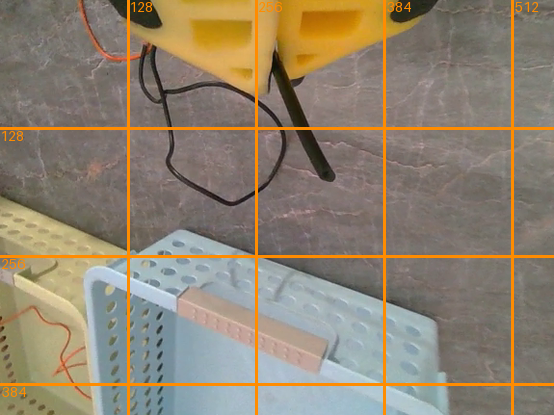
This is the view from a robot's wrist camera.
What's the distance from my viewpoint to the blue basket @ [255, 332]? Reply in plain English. Maybe 183mm.
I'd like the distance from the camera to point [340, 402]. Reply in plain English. Around 289mm.
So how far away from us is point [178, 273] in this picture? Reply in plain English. 230mm from the camera.
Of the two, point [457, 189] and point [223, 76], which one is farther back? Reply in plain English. I'd go with point [457, 189].
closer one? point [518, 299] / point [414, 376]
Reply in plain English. Point [414, 376] is closer to the camera.
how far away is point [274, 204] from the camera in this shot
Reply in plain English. 251mm, roughly.
